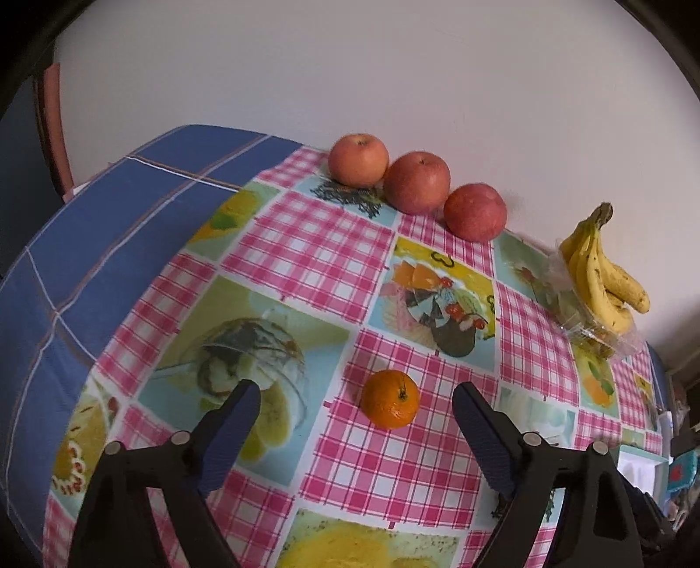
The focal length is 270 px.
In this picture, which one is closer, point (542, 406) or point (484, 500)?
point (484, 500)

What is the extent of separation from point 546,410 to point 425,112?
1.202 feet

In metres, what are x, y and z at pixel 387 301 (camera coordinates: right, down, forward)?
(0.026, -0.005, 0.209)

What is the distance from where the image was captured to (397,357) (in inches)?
7.36

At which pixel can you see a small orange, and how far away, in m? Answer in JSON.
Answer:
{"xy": [390, 399], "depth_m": 0.143}

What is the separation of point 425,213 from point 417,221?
1.4 centimetres

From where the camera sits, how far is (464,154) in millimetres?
294

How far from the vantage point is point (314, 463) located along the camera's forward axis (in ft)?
0.45

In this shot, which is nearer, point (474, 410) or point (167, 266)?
point (474, 410)

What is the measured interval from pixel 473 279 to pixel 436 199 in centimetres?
9.5

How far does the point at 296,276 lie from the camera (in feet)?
0.67

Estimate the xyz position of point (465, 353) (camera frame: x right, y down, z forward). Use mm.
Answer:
(88, 36, 200)

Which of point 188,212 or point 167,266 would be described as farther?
point 188,212

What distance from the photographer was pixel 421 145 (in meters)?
0.31

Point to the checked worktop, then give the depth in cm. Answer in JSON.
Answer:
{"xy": [306, 258], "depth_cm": 21.4}

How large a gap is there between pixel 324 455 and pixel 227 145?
402mm

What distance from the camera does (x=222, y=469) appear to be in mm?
67

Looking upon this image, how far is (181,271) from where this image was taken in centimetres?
18.4

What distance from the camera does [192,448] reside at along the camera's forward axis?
0.06 m
